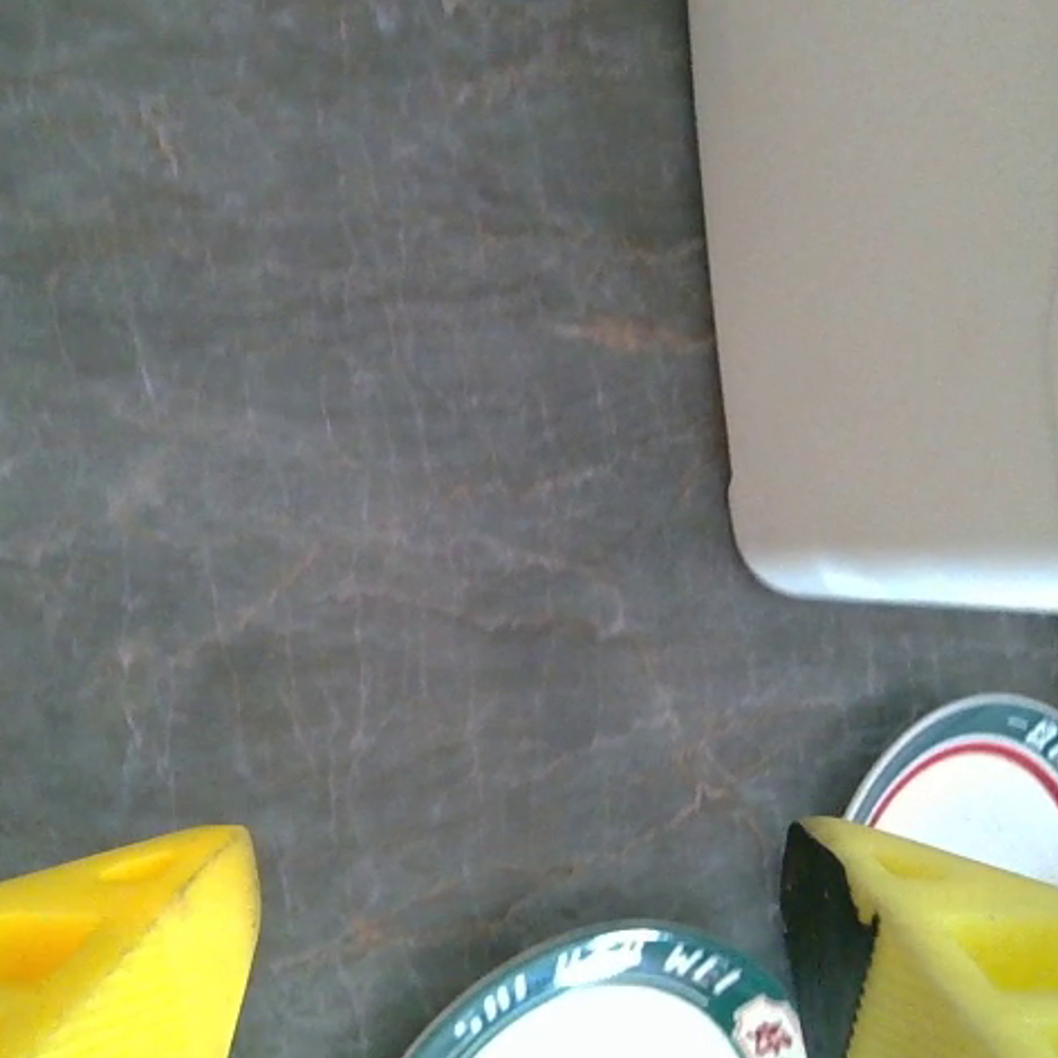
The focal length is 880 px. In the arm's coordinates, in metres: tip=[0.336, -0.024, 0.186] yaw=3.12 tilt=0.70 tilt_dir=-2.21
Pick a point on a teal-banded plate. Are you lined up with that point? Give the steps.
Teal-banded plate: at (639, 996)
Spot straight below the gripper: (252, 721)
Error right in the picture ≈ 0.121 m
Error up in the picture ≈ -0.093 m
Picture right, in the arm's axes = (cos(yaw), sin(yaw)) = (cos(3.12), sin(3.12)) = (-1.000, 0.022)
Picture up, in the arm's axes = (-sin(yaw), cos(yaw)) = (-0.022, -1.000)
Move = error right * picture right + error up * picture up = 0.121 * (-1.000, 0.022) + (-0.093) * (-0.022, -1.000) = (-0.119, 0.096) m
Target = tip + move = (0.336, -0.024) + (-0.119, 0.096) = (0.217, 0.072) m
Length of the move = sqrt((-0.119)^2 + 0.096^2) = 0.153 m
Lined up (within 0.02 m)? 0.153 >= 0.02, so no
